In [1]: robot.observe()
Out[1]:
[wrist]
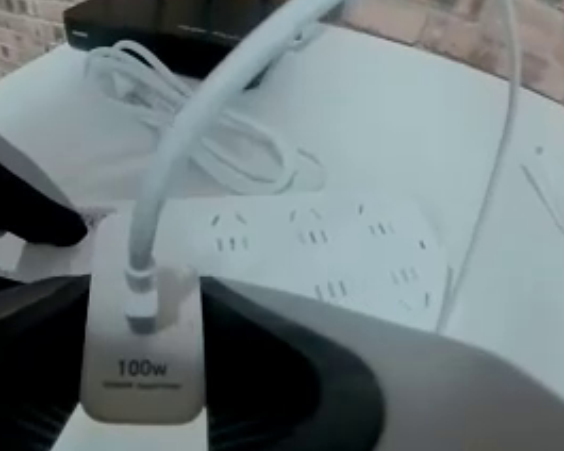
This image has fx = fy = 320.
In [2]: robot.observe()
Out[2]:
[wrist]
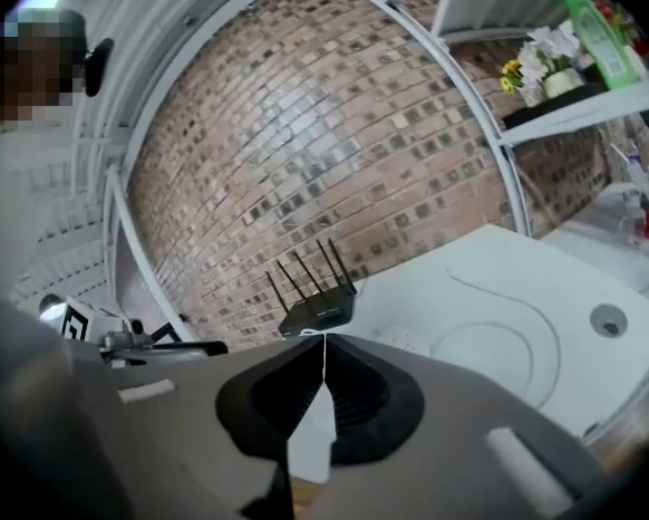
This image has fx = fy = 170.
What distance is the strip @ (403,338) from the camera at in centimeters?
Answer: About 30 centimeters.
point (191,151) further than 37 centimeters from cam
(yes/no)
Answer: yes
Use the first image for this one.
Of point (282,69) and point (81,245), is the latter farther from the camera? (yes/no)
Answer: no
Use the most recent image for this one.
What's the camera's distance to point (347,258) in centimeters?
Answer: Somewhere near 64 centimeters.
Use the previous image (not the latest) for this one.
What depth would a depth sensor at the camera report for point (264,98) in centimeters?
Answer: Approximately 29 centimeters.
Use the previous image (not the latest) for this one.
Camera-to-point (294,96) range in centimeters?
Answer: Roughly 30 centimeters from the viewpoint.
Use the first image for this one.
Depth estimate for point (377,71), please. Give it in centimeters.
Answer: Roughly 37 centimeters from the viewpoint.
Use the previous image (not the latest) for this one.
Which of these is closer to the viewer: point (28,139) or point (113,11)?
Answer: It's point (28,139).
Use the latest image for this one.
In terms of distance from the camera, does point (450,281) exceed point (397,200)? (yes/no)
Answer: no
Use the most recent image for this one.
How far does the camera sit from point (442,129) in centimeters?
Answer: The depth is 39 centimeters.
